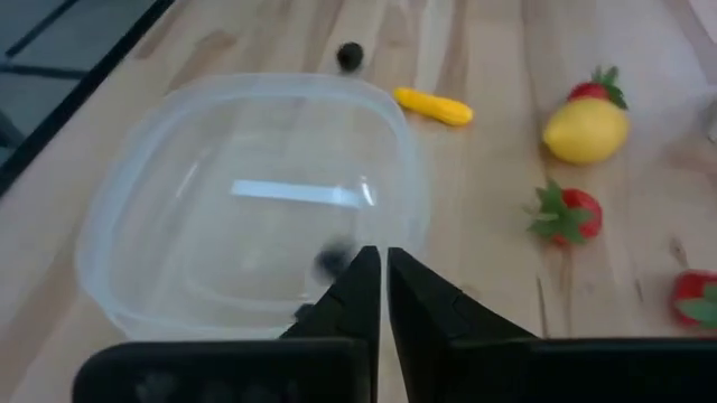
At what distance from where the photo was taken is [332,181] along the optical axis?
253 mm

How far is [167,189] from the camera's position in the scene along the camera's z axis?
256mm

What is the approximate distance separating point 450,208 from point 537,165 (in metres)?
0.075

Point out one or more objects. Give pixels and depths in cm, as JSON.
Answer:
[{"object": "lemon", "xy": [585, 129], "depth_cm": 23.2}]

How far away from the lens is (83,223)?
0.798 ft

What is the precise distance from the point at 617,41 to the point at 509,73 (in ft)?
0.388

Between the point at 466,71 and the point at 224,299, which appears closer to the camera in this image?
the point at 224,299

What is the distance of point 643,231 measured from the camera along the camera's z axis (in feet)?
0.743

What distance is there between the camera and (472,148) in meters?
0.269

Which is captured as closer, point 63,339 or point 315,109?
point 63,339

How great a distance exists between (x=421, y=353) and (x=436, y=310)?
0.042 feet

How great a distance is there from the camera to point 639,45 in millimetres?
334

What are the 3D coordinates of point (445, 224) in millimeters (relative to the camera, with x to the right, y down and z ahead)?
(57, 16, 234)

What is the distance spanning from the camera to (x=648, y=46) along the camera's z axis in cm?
33.3

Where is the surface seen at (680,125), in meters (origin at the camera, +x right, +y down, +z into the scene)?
(0.247, -0.056, 0.275)

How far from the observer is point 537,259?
21.9cm

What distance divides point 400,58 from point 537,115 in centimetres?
12.8

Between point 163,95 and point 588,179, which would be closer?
point 588,179
